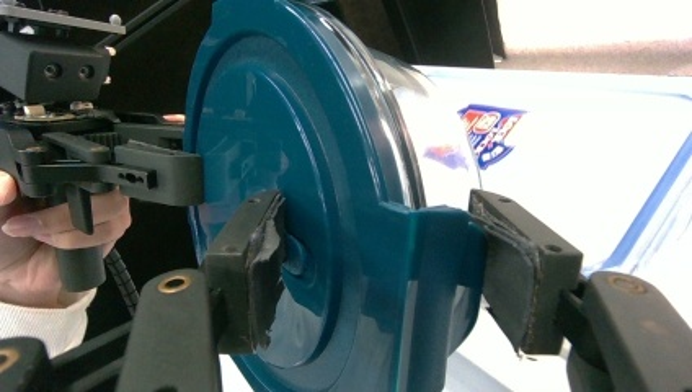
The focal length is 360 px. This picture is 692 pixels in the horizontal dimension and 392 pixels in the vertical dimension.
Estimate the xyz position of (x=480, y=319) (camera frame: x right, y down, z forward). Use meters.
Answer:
(0.150, 0.137, 0.391)

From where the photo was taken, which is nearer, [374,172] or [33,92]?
[374,172]

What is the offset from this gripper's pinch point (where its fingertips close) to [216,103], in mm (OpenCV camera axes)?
(-61, -44, 31)

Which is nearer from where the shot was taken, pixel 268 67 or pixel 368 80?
pixel 368 80

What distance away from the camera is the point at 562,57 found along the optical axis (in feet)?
4.949

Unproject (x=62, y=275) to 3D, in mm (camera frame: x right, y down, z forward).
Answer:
(-183, 52, 228)

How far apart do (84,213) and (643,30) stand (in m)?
1.716

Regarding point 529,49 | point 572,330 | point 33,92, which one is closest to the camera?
point 572,330

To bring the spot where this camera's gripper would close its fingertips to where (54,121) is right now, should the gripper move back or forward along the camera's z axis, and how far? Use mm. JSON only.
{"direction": "forward", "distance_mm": 79}

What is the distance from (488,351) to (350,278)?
13.93 inches

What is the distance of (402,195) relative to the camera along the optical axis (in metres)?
0.071

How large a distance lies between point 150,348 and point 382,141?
0.052 m

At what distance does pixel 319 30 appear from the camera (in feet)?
0.257

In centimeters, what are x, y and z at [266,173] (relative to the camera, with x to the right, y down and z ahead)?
(-2.3, -0.6, 10.6)

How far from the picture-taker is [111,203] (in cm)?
22.2

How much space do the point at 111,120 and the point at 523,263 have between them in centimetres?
23.5

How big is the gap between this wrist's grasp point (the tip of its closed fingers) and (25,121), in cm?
19.4

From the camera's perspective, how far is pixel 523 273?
6.8 cm

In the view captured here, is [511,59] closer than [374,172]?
No

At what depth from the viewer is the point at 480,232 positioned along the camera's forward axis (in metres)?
0.081

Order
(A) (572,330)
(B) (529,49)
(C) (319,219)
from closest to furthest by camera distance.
1. (A) (572,330)
2. (C) (319,219)
3. (B) (529,49)

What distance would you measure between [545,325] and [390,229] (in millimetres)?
34

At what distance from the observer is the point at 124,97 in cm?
101.3

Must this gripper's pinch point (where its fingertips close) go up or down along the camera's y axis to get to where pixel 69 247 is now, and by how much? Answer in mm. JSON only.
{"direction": "down", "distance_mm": 25}

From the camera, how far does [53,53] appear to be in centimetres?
19.2

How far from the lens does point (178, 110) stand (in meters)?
1.123
